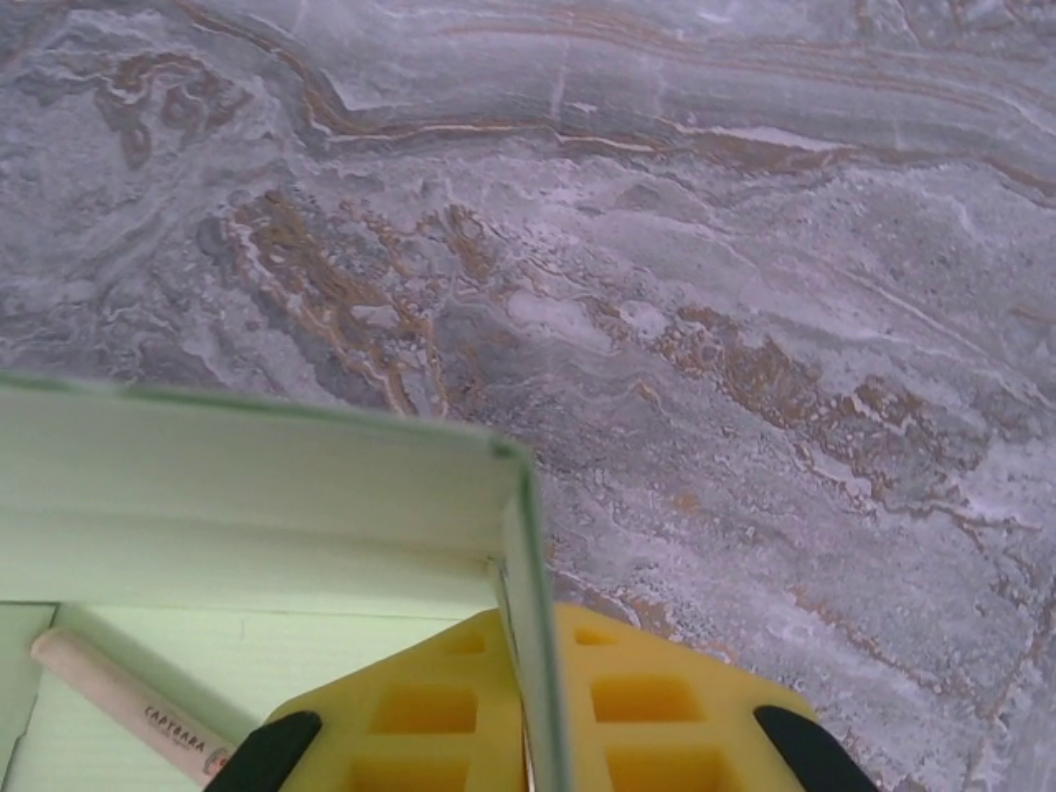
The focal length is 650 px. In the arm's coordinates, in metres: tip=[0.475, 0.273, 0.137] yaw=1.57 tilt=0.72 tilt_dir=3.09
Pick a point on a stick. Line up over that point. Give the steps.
Stick: pixel (124, 710)
Spot straight below the gripper: (519, 609)
Gap right in the image ≈ -0.111 m
Gap up in the image ≈ -0.025 m
Image right, in the arm's axes = (cos(yaw), sin(yaw)) = (cos(1.57), sin(1.57)) = (0.001, 1.000)
Image up, in the arm's axes = (-sin(yaw), cos(yaw)) = (-1.000, 0.001)
Move = gap right * image right + gap up * image up = -0.111 * (0.001, 1.000) + (-0.025) * (-1.000, 0.001) = (0.025, -0.111) m
Target = tip + move = (0.475, 0.273) + (0.025, -0.111) = (0.500, 0.162) m
Length of the move = sqrt(0.025^2 + (-0.111)^2) = 0.114 m
Lined up already (within 0.02 m)? 0.114 >= 0.02, so no
